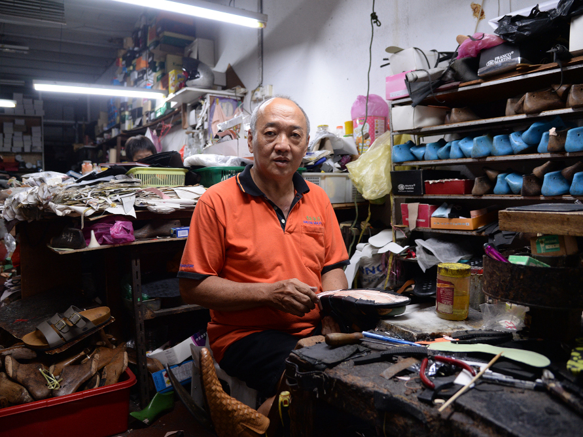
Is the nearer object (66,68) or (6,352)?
(6,352)

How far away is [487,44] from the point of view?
230cm

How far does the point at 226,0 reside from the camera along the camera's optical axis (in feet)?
18.7

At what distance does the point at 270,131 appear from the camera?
1.78 m

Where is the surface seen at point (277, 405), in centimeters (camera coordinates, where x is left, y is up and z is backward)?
(5, -67, -140)

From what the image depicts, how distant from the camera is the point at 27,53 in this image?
9370 mm

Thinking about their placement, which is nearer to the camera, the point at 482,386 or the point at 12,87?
the point at 482,386

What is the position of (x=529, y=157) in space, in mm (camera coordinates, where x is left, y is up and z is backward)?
(-1338, 341, -2248)

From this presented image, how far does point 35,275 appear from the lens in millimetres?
3065

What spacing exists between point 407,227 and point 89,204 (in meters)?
2.17

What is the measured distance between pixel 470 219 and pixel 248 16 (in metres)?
2.91

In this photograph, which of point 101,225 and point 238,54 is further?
point 238,54

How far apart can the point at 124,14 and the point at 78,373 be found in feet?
23.9

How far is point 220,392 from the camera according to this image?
1337 millimetres

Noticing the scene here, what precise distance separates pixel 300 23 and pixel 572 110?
3179 mm

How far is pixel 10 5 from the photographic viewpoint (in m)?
4.61

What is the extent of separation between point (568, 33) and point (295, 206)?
1755mm

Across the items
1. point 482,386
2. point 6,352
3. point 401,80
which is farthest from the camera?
point 401,80

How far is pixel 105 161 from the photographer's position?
9555 mm

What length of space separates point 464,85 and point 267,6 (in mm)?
3399

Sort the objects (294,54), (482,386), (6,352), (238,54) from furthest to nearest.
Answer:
(238,54) → (294,54) → (6,352) → (482,386)

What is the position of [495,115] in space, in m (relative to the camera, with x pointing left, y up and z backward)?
(-1.42, 0.72, -2.77)

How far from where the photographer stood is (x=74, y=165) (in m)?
11.7
